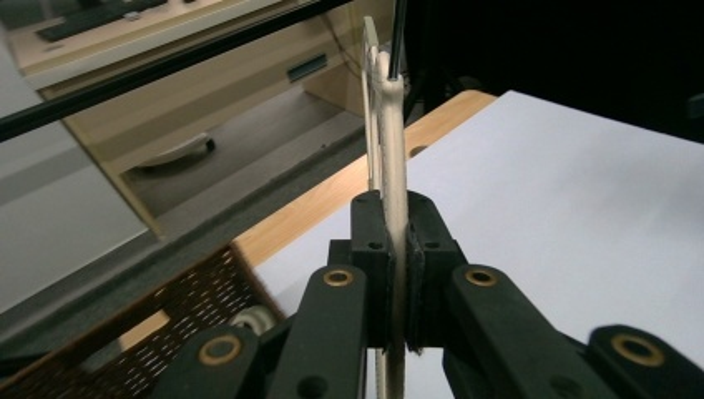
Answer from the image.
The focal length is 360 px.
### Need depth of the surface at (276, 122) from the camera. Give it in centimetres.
About 203.6 centimetres.

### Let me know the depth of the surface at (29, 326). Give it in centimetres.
Close to 127.0 centimetres.

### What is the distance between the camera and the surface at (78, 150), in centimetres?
Approximately 116.5 centimetres.

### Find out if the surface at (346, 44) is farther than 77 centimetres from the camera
Yes

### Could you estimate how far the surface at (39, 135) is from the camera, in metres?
Estimated at 1.085 metres.

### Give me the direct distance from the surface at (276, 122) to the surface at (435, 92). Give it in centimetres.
It's about 90.4 centimetres.

